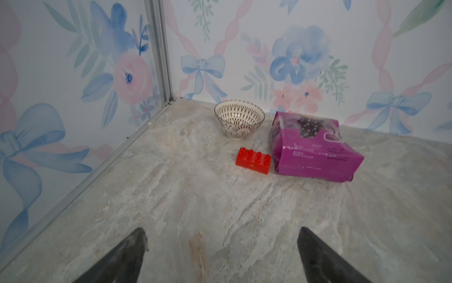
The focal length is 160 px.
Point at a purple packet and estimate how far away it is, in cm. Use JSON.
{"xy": [315, 149], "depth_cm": 26.5}
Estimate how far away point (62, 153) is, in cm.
27.7
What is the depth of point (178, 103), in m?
0.500
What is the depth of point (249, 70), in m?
0.482
